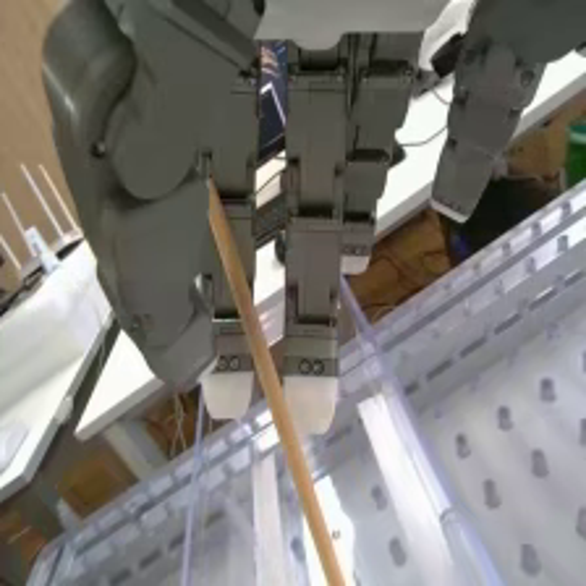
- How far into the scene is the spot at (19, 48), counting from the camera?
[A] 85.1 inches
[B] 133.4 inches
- A
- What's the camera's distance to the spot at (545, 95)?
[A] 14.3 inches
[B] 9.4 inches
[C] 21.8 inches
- C
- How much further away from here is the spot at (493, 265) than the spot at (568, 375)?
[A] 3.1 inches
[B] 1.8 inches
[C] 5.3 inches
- B
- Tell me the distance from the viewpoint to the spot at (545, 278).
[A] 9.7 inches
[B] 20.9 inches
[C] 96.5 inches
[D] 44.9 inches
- A
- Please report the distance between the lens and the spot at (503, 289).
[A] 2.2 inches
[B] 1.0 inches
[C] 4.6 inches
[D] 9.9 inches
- D
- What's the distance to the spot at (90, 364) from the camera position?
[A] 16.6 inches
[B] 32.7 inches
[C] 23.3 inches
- B
